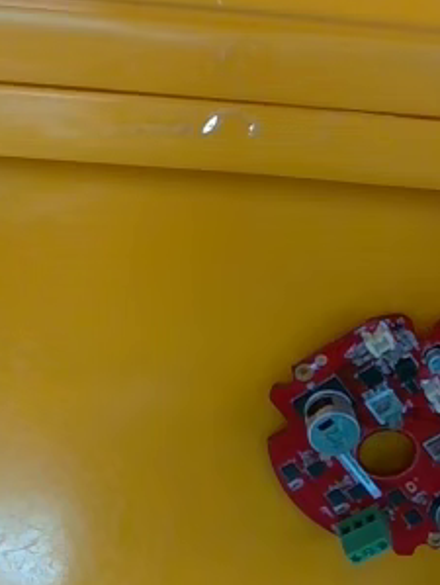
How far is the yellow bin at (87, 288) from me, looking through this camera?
242 mm
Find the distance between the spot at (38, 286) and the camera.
240 mm
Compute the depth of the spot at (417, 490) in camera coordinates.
271 mm
